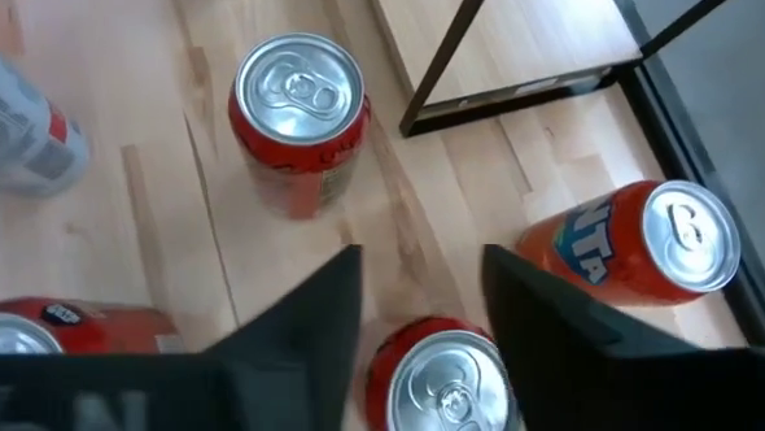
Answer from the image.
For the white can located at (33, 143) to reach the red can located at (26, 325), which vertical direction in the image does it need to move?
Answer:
Down
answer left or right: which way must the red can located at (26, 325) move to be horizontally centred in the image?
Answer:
Right
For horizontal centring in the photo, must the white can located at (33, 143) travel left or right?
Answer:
Right
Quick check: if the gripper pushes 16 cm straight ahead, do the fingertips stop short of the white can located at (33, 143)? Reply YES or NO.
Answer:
NO
